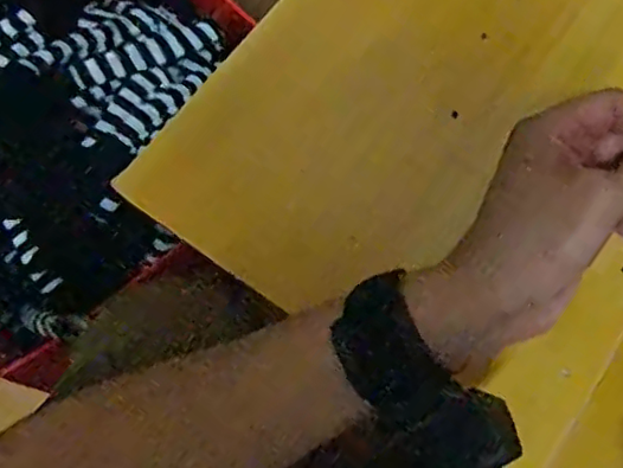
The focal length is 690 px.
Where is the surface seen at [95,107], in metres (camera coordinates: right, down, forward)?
(-0.170, -0.102, 0.573)

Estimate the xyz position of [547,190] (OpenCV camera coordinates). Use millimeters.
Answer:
(99, -18, 279)

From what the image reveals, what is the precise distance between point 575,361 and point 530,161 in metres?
0.14

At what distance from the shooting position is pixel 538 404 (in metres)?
0.36

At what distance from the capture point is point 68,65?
0.56 meters

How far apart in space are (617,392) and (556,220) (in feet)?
0.45

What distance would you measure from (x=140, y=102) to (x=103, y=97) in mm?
28

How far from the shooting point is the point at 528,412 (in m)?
0.36

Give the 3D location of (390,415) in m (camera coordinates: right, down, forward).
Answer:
(0.035, 0.077, 0.297)

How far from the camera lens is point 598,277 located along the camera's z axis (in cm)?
37.9

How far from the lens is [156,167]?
0.44 meters

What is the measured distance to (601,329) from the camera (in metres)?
0.37

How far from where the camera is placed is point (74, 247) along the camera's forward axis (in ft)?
1.91

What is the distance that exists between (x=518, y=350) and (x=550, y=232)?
0.12 metres

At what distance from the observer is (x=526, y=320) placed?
0.28 meters

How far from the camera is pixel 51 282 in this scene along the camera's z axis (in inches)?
23.00

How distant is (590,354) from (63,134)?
0.43 m
